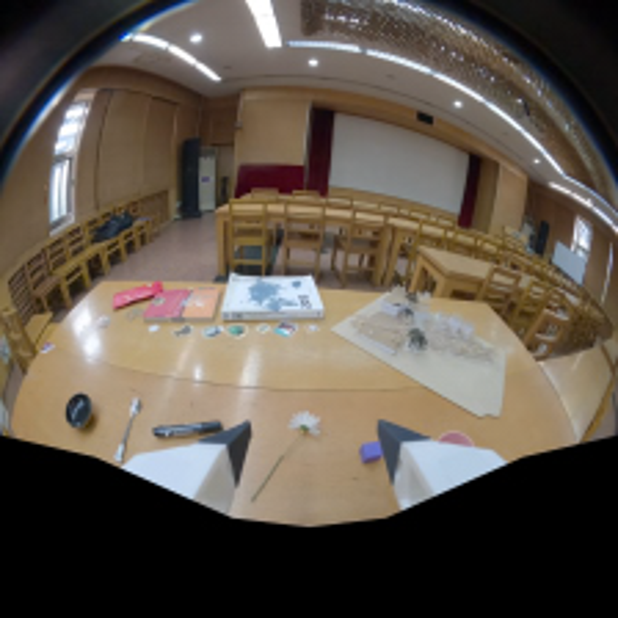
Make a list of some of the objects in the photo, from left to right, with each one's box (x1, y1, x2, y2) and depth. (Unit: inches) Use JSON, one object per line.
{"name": "red packet", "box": [113, 281, 163, 309], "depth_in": 27.2}
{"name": "red booklet", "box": [143, 290, 190, 323], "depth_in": 25.3}
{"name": "wooden chair", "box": [226, 199, 273, 276], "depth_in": 83.0}
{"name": "wooden chair", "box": [281, 204, 326, 281], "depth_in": 82.2}
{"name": "white flower", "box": [290, 411, 320, 436], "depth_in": 16.1}
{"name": "wooden chair", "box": [331, 210, 389, 287], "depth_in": 101.2}
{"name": "purple block", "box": [361, 441, 383, 464], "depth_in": 13.2}
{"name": "pink round object", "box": [439, 430, 475, 447], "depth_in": 13.5}
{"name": "wooden chair", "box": [447, 229, 477, 257], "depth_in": 88.5}
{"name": "wooden chair", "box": [475, 265, 521, 320], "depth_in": 47.7}

